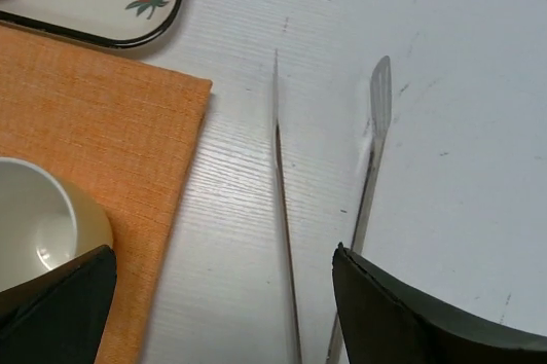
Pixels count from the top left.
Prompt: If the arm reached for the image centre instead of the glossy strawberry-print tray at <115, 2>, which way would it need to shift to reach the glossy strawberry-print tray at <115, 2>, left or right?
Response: Left.

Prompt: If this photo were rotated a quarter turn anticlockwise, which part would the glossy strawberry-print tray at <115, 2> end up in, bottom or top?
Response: Bottom.

